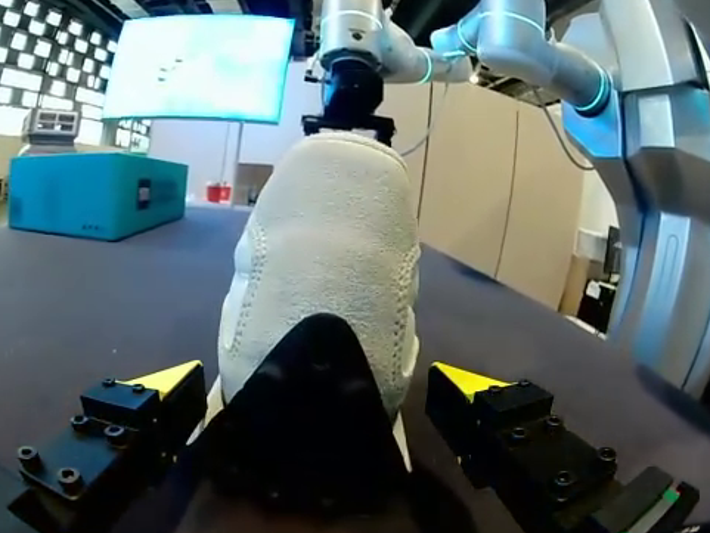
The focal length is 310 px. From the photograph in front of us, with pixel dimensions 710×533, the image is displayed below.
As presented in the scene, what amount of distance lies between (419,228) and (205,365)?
2269mm

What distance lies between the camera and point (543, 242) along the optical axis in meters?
2.416

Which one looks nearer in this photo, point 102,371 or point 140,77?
point 102,371

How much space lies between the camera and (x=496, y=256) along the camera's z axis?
2.437 m

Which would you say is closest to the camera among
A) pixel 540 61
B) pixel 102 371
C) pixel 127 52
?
pixel 102 371

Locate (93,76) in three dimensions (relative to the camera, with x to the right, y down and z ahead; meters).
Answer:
(-4.395, -3.260, 3.153)

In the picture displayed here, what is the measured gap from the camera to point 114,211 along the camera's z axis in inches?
14.60

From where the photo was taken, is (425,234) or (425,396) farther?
(425,234)

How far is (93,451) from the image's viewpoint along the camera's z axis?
3.8cm

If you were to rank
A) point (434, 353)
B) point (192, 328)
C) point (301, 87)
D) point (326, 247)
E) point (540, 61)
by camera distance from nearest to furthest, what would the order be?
point (326, 247) → point (192, 328) → point (434, 353) → point (540, 61) → point (301, 87)

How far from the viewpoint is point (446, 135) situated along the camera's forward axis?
2.155 meters

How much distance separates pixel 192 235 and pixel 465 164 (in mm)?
2194

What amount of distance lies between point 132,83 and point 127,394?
1.851m

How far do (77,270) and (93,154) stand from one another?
221 millimetres

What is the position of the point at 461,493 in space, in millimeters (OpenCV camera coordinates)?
(47, 95, 100)

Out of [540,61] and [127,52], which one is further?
[127,52]

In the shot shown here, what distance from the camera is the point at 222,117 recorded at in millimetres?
1352

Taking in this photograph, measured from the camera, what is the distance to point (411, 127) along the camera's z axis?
83.92 inches

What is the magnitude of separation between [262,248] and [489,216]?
8.380 ft

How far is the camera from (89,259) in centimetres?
28.4

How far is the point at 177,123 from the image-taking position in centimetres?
210.9

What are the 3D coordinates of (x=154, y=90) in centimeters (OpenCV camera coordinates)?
(-103.4, -92.3, 119.5)

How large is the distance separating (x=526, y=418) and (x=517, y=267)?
9.077 feet
